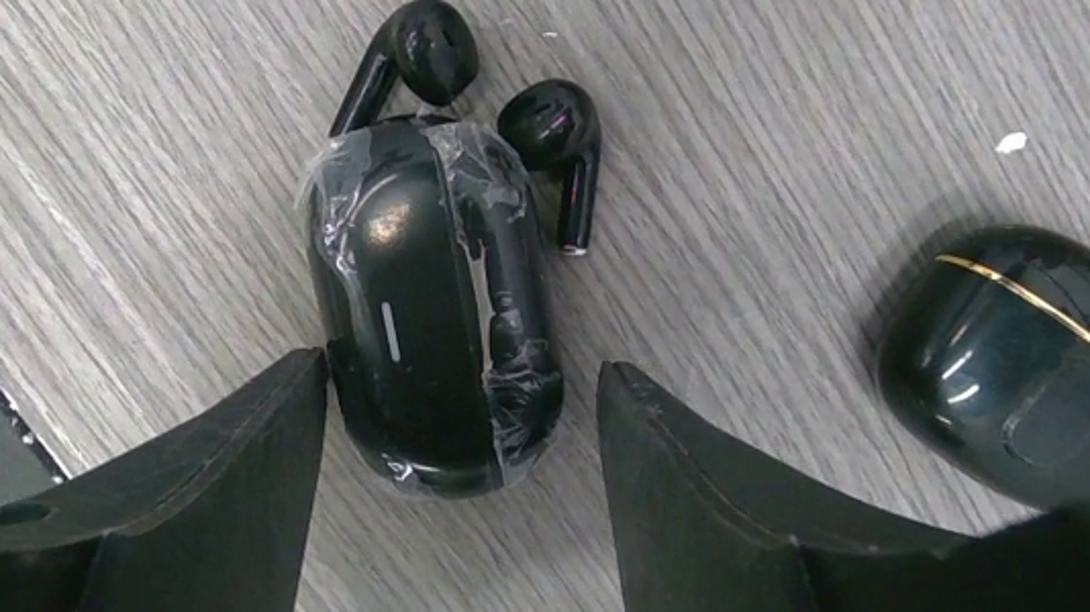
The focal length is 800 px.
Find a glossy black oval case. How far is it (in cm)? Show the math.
Location: (421, 219)
Endpoints: (400, 119), (473, 492)
Apparent size = √((473 - 400)² + (492 - 119)²) = 380 px
Actual size ≈ 6.3 cm
Distance from the camera = focal length · actual size / apparent size = 800 · 6.3 / 380 = 13.3 cm
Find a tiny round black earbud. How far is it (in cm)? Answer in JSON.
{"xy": [548, 121], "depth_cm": 13.7}
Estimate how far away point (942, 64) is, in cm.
14.9
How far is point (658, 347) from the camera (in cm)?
15.5
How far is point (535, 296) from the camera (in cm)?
13.2
